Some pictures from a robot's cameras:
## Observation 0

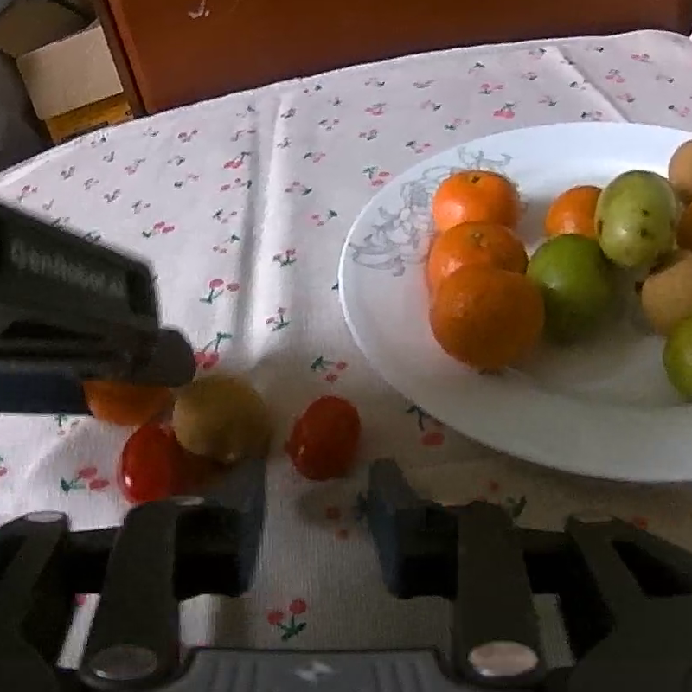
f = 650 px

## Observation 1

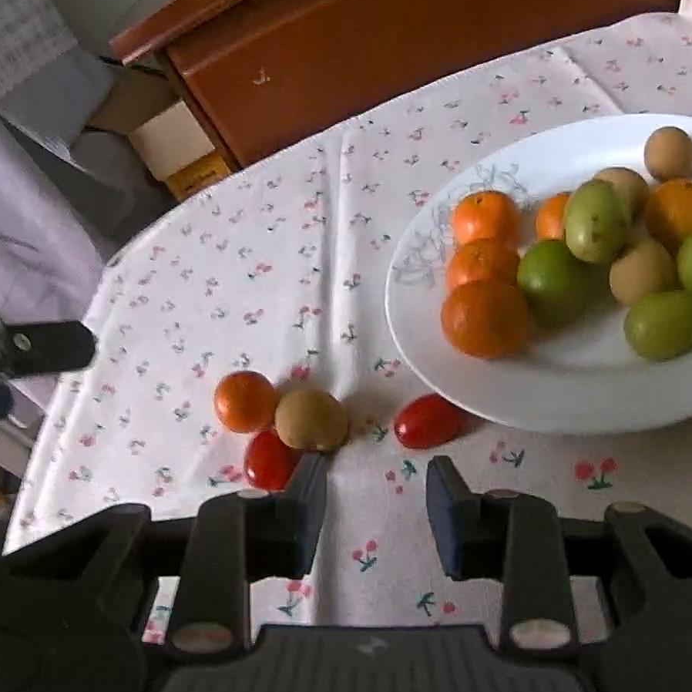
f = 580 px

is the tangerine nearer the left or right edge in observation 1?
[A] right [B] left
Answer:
A
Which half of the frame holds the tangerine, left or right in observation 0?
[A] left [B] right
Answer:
B
